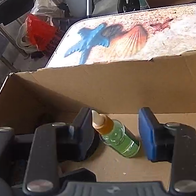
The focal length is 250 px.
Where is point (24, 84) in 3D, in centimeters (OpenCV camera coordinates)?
(-12.8, -2.1, 42.7)

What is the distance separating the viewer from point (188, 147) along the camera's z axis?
0.080 metres

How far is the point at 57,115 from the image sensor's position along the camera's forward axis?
1.514 feet

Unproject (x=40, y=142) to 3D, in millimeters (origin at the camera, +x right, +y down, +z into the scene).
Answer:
(-20, 16, 85)

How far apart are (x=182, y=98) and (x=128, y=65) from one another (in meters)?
0.084

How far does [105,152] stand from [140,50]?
7.90 inches

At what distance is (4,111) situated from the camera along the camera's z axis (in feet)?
1.327

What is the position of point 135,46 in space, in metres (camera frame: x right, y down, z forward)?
(0.072, -0.098, 0.469)

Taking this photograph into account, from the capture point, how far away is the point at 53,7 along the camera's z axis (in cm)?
159.9

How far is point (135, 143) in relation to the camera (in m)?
0.335

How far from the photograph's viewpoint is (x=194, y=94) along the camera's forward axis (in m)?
0.295

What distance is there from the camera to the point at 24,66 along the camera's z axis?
172.4cm

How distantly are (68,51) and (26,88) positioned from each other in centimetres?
17.9

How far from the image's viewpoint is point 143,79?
11.76 inches

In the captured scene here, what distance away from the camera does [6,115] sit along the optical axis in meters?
0.405
